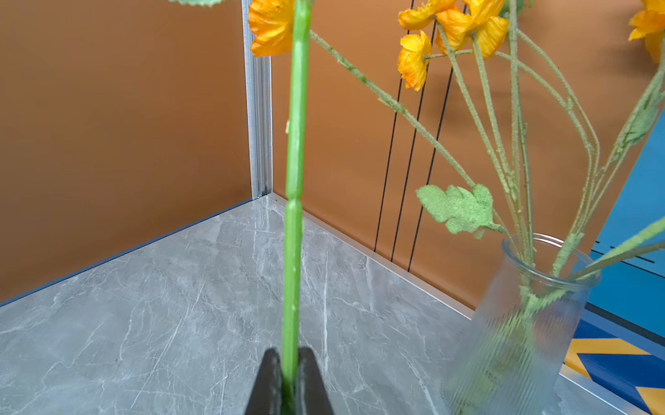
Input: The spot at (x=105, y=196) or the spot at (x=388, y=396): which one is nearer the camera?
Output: The spot at (x=388, y=396).
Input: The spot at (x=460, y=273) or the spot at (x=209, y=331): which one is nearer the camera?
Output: The spot at (x=209, y=331).
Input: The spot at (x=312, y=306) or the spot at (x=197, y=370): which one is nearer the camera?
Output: The spot at (x=197, y=370).
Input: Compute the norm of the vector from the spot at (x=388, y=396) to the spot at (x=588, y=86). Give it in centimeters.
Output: 39.0 centimeters.
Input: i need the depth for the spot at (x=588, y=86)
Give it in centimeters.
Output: 36.7 centimeters.
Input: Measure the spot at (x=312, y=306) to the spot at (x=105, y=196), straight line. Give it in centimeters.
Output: 43.0 centimeters.
